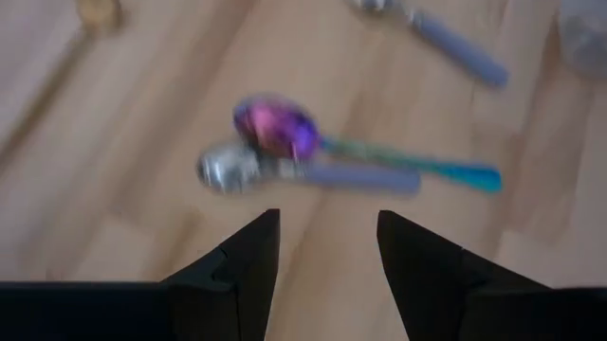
Operator: For this image, determine the depth of point 48,229. Answer in millimetres.
Robot: 210 millimeters
Operator: For this image, determine the depth of point 80,227. Answer in millimetres.
Robot: 211 millimeters
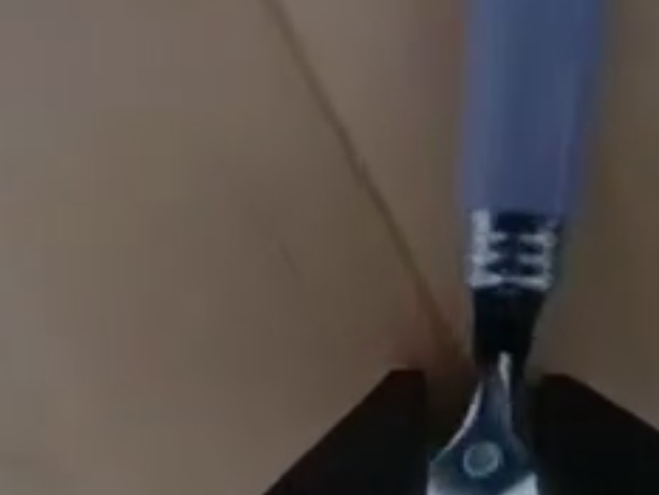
Operator: For this image, determine the depth of point 86,374. Answer in millimetres.
Robot: 117 millimeters
Operator: For this image, determine the depth of point 482,388. Answer in millimetres.
Robot: 106 millimeters
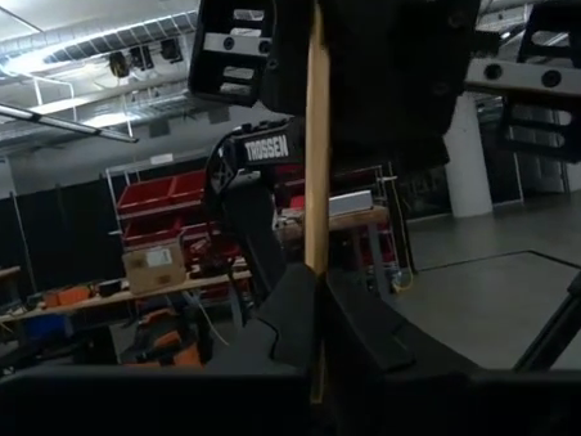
Operator: For this image, determine the depth of point 175,341. Answer in millimetres.
Robot: 2368 millimeters
Operator: For this image, determine the depth of point 53,192. Answer in millimetres.
Robot: 4210 millimeters
